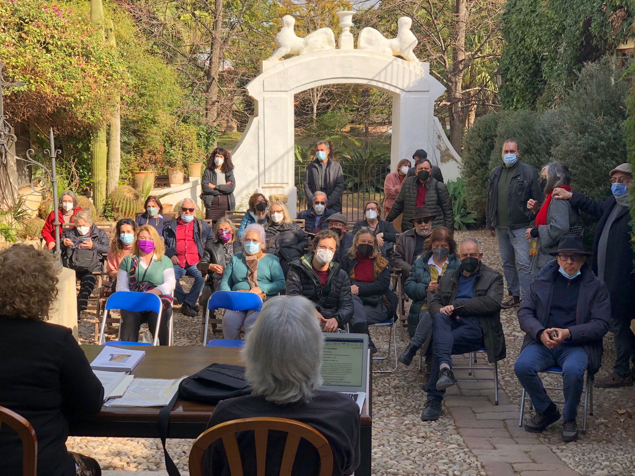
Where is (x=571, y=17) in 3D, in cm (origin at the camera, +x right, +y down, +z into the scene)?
(411, -357, 1045)

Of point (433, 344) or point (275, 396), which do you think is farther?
point (433, 344)

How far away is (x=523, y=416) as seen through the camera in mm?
5102

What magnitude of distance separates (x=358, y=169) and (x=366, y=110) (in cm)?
959

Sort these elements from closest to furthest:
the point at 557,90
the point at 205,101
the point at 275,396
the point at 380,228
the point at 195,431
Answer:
the point at 275,396
the point at 195,431
the point at 380,228
the point at 557,90
the point at 205,101

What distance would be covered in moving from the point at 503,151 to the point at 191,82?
1500cm

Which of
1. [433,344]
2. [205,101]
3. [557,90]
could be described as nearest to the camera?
[433,344]

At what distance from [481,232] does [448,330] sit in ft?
25.7

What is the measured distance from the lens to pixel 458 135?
61.9ft

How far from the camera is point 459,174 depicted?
45.5ft

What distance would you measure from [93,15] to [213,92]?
615 centimetres

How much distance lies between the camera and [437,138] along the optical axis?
13461mm

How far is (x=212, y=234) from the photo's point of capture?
8078 mm

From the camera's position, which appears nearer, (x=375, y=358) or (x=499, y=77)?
(x=375, y=358)

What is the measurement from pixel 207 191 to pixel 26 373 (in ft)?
23.9

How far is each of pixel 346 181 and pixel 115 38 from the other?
22.8ft

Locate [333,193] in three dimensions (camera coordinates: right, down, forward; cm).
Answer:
(24, -69, 996)

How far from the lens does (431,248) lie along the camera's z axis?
6348 millimetres

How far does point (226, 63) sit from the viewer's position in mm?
21500

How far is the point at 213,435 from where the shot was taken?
2336 millimetres

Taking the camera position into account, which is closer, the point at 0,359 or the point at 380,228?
the point at 0,359

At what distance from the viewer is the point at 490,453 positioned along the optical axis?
14.8 feet

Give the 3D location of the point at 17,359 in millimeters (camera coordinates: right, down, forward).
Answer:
(-1297, 524, 2787)
